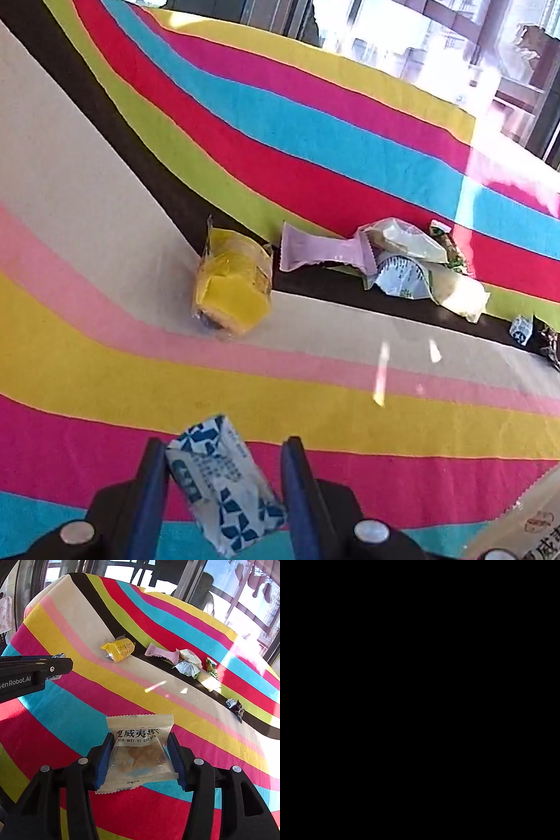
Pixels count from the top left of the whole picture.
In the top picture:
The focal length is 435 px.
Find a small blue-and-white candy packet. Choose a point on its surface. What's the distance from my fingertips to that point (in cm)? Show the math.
Where the fingertips would meet: at (226, 457), depth ≈ 13.1 cm
Small blue-and-white candy packet: at (224, 490), depth ≈ 11.1 cm
Forward = object depth - fingertip depth = 11.1 - 13.1 = -2.0 cm
Right of the fingertips ≈ 0.0 cm
Down from the fingertips ≈ 0.4 cm
Total distance = sqrt(forward^2 + right^2 + down^2) = sqrt((-2.0)^2 + 0.0^2 + 0.4^2) = 2.0 cm
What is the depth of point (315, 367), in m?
0.25
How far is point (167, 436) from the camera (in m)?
0.19
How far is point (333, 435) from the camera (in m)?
0.21
